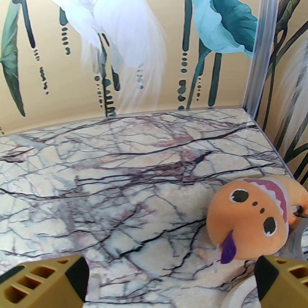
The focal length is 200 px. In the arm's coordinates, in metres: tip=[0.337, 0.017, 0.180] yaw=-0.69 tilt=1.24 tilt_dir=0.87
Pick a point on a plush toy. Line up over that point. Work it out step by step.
Plush toy: at (252, 222)
Where the gripper would land: (172, 289)
Error right in the image ≈ 0.089 m
Error up in the image ≈ 0.060 m
Image right, in the arm's axes = (cos(yaw), sin(yaw)) = (cos(-0.69), sin(-0.69)) = (0.771, -0.637)
Image up, in the arm's axes = (-sin(yaw), cos(yaw)) = (0.637, 0.771)
Move = error right * image right + error up * image up = 0.089 * (0.771, -0.637) + 0.060 * (0.637, 0.771) = (0.107, -0.010) m
Goal = tip + move = (0.337, 0.017) + (0.107, -0.010) = (0.444, 0.007) m
Distance to move = sqrt(0.107^2 + (-0.010)^2) = 0.107 m
Already lined up (within 0.02 m)? 0.107 >= 0.02, so no
